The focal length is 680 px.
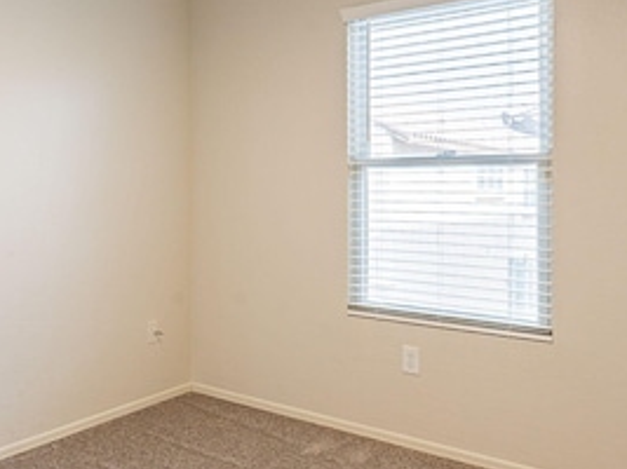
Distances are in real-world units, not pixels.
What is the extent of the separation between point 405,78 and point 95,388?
2.21m

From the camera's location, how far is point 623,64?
2975mm

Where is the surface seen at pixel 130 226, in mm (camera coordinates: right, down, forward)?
(-1012, -45, 3622)

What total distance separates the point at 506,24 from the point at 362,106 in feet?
2.41

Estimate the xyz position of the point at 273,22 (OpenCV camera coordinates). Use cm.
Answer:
(-23, -117, 369)

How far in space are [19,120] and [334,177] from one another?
160 cm

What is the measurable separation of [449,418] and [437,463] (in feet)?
0.68

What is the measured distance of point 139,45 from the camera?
361 centimetres

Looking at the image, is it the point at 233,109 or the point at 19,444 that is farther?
the point at 233,109

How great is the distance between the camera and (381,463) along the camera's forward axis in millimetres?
3269

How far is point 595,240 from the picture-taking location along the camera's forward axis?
121 inches

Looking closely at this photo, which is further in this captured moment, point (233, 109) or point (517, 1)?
point (233, 109)

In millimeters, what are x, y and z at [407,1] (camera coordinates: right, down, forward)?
(421, -1113, 3311)

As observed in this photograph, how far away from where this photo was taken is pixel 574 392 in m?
3.15

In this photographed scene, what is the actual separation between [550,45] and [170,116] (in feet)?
6.44

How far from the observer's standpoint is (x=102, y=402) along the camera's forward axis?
11.5ft

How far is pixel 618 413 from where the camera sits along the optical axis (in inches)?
121

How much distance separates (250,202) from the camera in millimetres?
3842

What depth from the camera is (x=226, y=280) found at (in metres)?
3.96

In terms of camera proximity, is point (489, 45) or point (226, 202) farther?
point (226, 202)

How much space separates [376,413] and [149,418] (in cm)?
117
